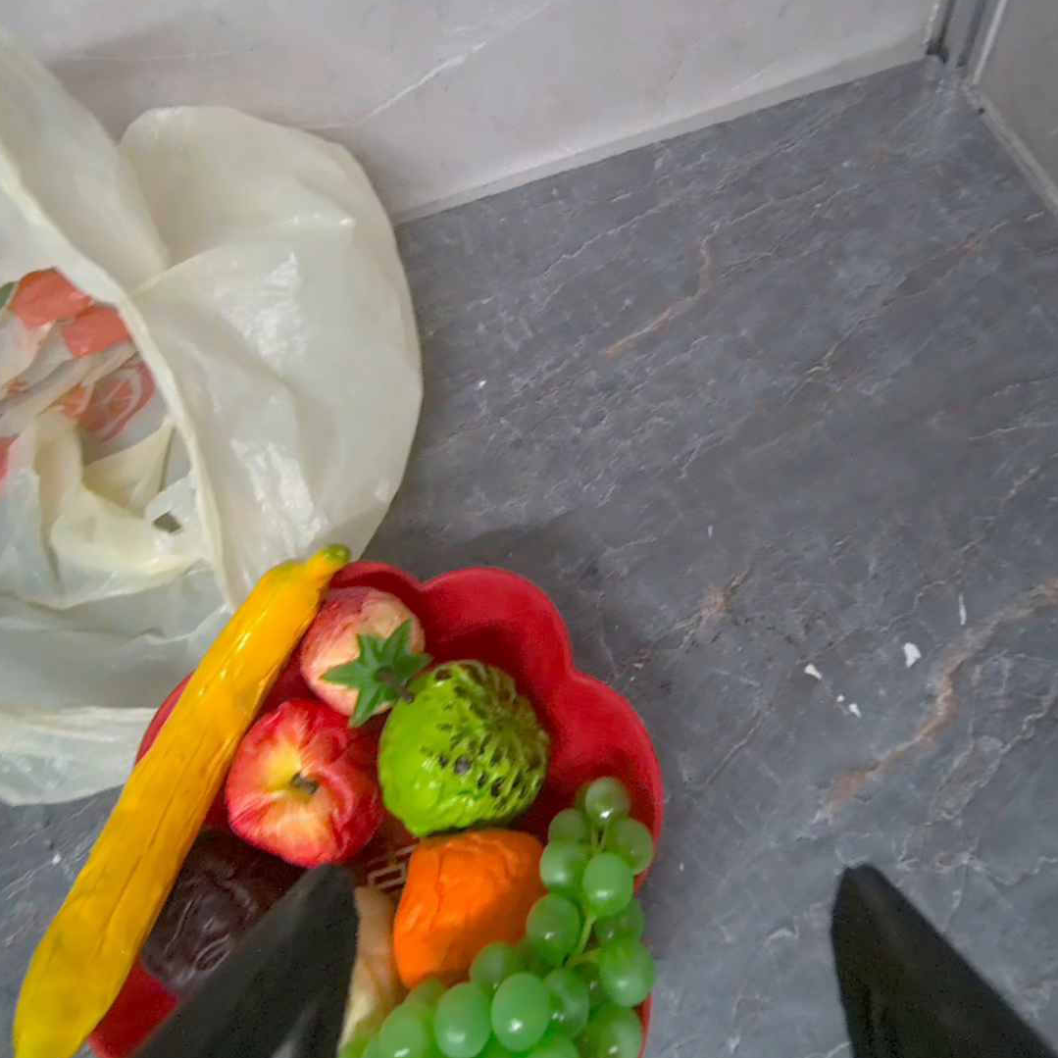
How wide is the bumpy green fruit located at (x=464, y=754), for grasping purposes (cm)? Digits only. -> 7.0
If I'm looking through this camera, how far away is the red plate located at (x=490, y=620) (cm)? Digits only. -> 32.8
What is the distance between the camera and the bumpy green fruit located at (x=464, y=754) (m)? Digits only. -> 0.268
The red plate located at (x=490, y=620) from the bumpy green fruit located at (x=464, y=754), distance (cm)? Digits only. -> 7.3
